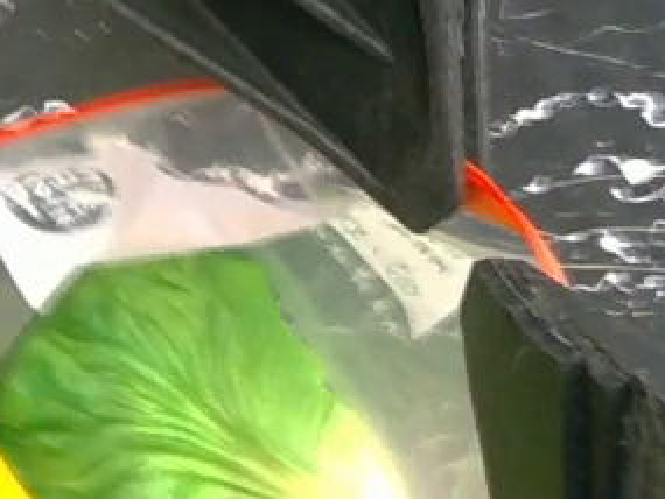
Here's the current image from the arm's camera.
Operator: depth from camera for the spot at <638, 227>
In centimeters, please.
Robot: 51.9 centimeters
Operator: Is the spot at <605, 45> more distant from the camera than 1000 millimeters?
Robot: no
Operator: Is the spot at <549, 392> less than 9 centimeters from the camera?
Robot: no
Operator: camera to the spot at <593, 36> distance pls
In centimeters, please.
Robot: 56.1 centimeters
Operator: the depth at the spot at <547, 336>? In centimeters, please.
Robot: 12.5 centimeters
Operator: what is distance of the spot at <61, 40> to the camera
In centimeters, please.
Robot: 46.8 centimeters
